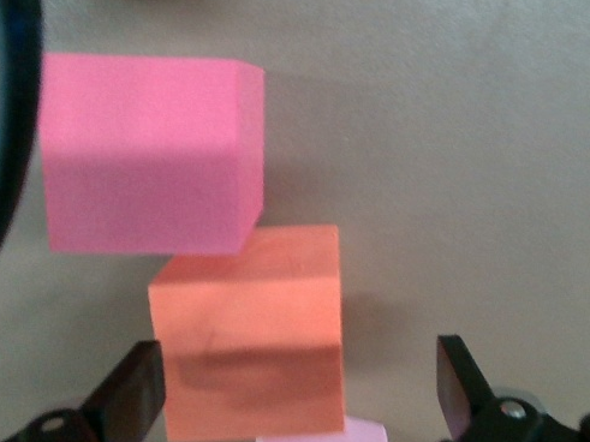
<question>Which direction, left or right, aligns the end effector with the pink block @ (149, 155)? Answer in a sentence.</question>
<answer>For alignment with the pink block @ (149, 155), the direction of travel is left.</answer>
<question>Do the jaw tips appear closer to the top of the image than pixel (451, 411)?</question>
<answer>Yes.</answer>
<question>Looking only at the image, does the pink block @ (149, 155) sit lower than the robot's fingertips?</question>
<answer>No.</answer>
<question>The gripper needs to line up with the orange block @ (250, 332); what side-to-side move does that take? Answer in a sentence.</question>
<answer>Centering the tool tip on the orange block @ (250, 332) calls for a sideways translation of 20 mm left.</answer>
